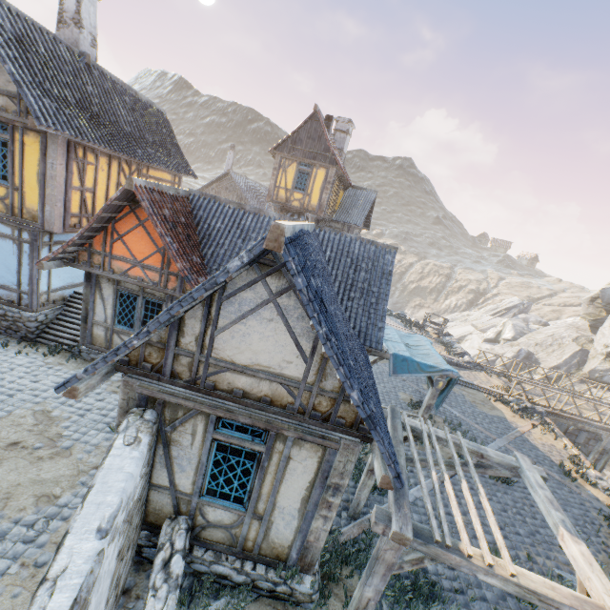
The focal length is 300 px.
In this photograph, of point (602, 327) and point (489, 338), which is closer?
point (602, 327)

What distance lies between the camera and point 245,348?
16.0 feet

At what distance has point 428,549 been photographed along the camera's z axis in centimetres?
408

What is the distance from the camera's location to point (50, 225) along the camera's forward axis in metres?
9.91

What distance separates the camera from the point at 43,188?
9570 millimetres

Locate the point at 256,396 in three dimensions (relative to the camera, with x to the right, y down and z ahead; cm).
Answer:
(-80, 153, 508)

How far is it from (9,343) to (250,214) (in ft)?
30.4

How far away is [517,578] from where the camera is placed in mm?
3934

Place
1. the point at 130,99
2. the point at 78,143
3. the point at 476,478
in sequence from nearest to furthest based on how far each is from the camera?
the point at 476,478
the point at 78,143
the point at 130,99

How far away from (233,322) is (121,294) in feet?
23.8

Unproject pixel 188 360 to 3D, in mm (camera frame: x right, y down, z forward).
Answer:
(-1916, 915, 5004)

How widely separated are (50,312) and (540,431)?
71.7 ft

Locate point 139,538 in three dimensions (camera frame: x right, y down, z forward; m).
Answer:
(-3.02, 4.25, 5.57)

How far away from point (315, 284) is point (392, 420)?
3732mm

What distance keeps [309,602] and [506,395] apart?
16.1 meters

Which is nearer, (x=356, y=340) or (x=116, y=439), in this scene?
(x=116, y=439)

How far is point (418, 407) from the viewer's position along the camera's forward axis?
1376cm

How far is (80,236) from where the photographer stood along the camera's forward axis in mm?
8438

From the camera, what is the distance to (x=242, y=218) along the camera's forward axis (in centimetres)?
1082

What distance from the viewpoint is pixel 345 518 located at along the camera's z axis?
24.7 ft

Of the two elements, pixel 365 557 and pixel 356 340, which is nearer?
pixel 365 557

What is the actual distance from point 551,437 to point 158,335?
18.0 m

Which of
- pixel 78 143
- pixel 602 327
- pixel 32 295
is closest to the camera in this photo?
pixel 78 143
